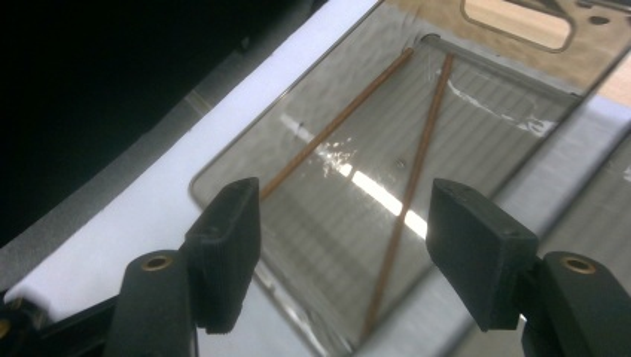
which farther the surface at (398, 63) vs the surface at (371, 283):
surface at (398, 63)
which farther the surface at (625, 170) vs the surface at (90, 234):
surface at (90, 234)
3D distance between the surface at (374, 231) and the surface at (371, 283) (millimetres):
39
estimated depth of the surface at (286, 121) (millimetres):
255
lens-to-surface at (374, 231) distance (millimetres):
248
